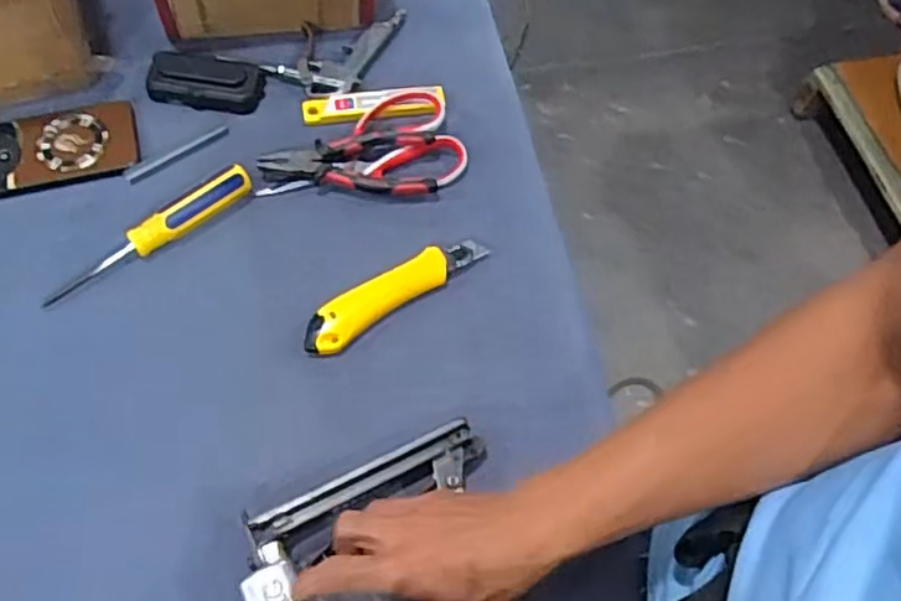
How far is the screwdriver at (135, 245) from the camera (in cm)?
61.6
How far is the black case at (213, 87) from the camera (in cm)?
69.9
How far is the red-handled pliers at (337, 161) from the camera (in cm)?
65.9
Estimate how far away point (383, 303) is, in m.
0.61
